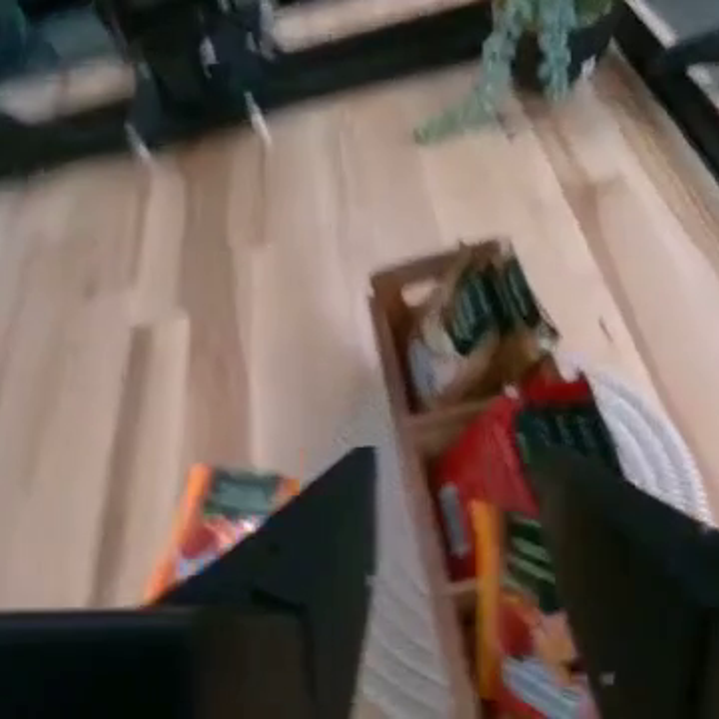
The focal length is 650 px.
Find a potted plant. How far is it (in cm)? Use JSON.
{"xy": [552, 32], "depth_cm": 44.9}
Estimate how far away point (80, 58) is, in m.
0.718
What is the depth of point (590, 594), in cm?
8.3
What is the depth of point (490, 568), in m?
0.236
